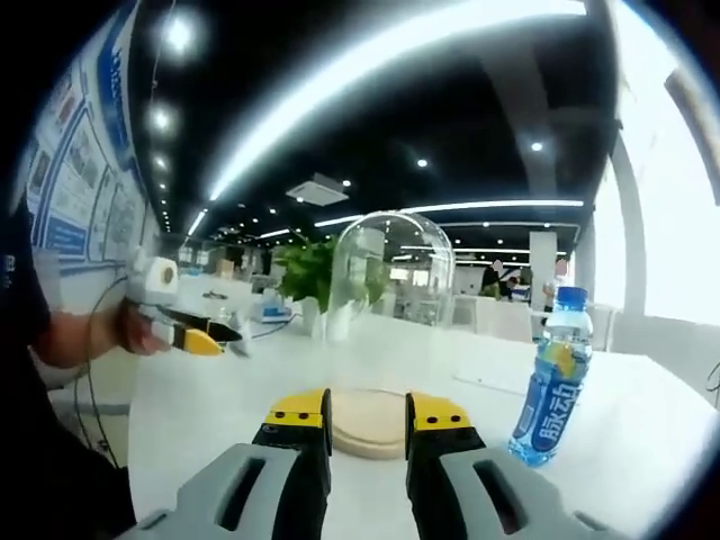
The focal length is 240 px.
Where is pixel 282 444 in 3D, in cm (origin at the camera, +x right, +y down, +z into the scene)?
(-3.0, 5.8, 6.2)

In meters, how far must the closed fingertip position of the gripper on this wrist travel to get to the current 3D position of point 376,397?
0.24

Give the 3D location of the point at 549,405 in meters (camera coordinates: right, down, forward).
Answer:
(0.183, 0.133, 0.164)

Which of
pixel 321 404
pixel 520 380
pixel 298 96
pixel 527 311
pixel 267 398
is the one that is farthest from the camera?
pixel 298 96

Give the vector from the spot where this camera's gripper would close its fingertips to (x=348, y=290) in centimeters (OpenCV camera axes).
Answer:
(-3.6, -3.9, 13.2)

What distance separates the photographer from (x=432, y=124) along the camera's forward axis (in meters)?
2.26

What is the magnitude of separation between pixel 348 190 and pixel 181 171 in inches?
127.39

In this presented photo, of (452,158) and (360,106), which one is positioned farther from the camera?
(452,158)

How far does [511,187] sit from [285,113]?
3359 mm

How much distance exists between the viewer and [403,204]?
4209mm

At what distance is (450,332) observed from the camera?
105.3cm

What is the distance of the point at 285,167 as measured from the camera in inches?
132.16

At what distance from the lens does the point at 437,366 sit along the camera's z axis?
550 mm

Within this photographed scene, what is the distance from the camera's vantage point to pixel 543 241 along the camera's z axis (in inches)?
144.50

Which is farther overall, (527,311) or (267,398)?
(527,311)

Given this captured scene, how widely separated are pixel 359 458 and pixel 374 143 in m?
3.20

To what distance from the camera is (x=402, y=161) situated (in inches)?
120.03

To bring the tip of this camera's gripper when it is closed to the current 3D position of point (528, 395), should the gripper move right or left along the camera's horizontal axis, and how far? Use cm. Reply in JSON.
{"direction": "right", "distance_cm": 16.6}

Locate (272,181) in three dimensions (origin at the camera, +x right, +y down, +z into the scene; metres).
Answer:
(-1.756, -1.701, 3.775)

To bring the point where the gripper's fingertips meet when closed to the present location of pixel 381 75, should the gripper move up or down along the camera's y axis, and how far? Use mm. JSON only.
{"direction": "up", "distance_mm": 1985}

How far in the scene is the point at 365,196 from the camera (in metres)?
4.12

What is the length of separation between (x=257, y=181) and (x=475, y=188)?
3.78 metres

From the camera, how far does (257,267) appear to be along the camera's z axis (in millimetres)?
4878

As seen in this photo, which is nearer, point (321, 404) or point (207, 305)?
point (321, 404)

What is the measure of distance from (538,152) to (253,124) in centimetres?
362.4

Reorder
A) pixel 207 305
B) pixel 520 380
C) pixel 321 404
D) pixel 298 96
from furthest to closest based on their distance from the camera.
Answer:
pixel 298 96 > pixel 207 305 > pixel 520 380 > pixel 321 404

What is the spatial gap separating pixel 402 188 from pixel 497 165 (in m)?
1.62
